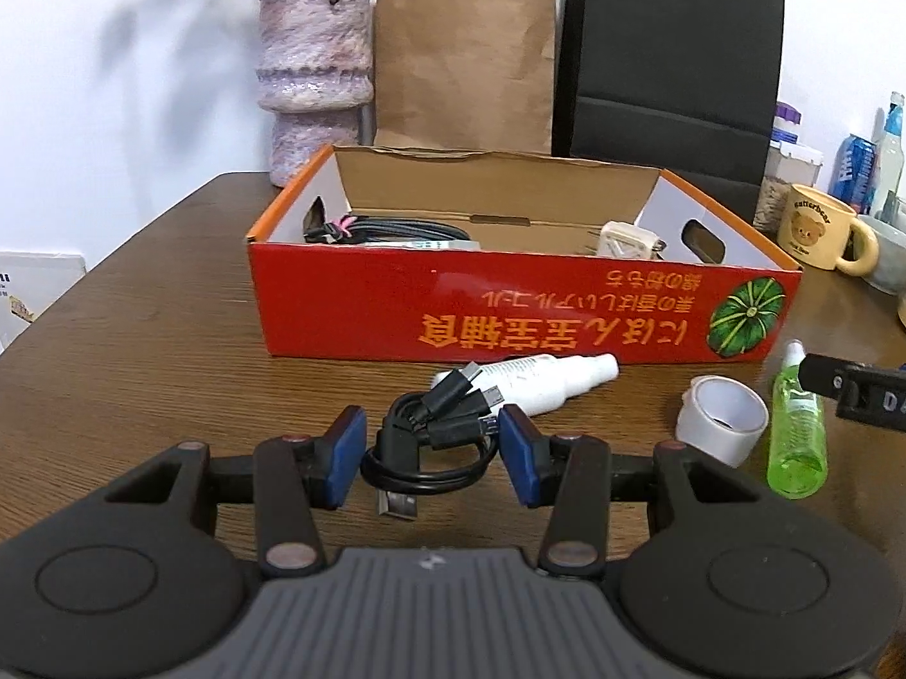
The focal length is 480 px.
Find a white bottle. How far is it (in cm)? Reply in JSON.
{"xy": [538, 383], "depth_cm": 21.4}
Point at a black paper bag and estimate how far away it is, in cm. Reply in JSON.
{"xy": [669, 56], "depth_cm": 41.9}
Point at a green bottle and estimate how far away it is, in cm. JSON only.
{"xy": [798, 467], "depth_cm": 16.4}
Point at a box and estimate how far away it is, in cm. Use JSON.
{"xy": [538, 290], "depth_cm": 23.6}
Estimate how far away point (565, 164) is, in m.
0.426
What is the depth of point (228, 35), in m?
0.527
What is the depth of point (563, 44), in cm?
49.6
